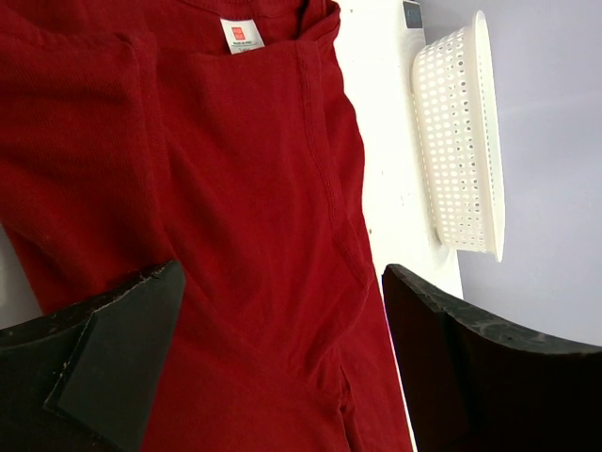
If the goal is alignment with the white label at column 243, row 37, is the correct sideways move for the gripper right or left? Left
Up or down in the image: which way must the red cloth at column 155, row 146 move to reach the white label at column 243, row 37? Up
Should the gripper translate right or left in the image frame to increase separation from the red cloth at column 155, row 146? Right
